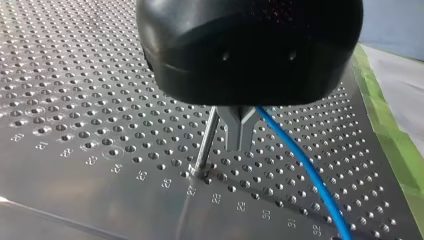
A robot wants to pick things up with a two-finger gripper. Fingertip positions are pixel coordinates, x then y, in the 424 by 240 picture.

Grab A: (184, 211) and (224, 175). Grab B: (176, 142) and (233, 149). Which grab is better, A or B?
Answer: B

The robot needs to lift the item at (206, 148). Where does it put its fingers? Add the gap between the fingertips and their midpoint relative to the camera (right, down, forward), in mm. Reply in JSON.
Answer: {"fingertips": [[187, 140], [224, 150]], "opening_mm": 30, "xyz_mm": [-7, 12, 237]}

